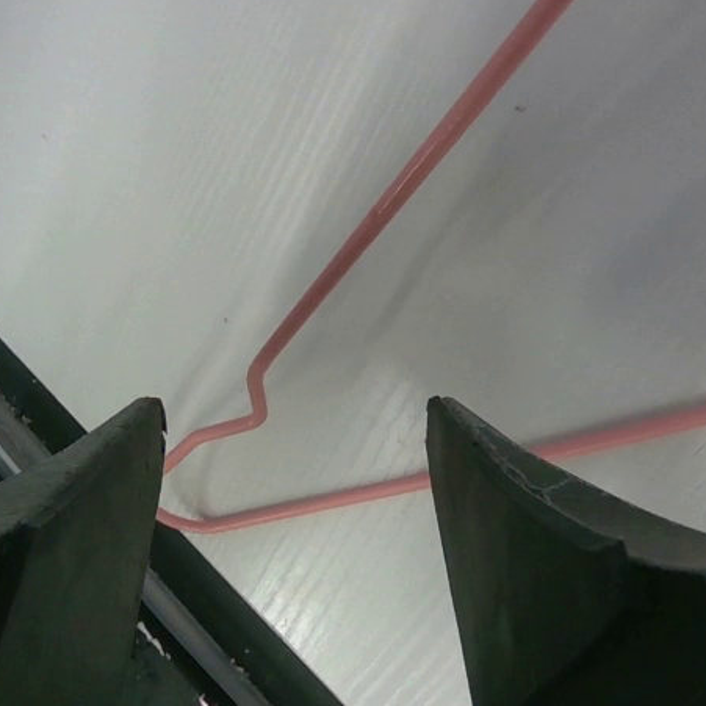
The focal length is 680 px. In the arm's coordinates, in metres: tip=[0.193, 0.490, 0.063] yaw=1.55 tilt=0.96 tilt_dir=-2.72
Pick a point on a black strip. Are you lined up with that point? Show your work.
Black strip: pixel (33, 404)
Spot straight below the gripper: (387, 383)
Gap right in the image ≈ -0.166 m
Gap up in the image ≈ -0.021 m
Image right, in the arm's axes = (cos(yaw), sin(yaw)) = (cos(1.55), sin(1.55)) = (0.021, 1.000)
Image up, in the arm's axes = (-sin(yaw), cos(yaw)) = (-1.000, 0.021)
Move = gap right × image right + gap up × image up = -0.166 × (0.021, 1.000) + (-0.021) × (-1.000, 0.021) = (0.018, -0.166) m
New position = tip + move = (0.193, 0.490) + (0.018, -0.166) = (0.211, 0.324) m
Distance to move = √(0.018² + (-0.166)²) = 0.167 m
Lined up (within 0.02 m)? 0.167 ≥ 0.02, so no
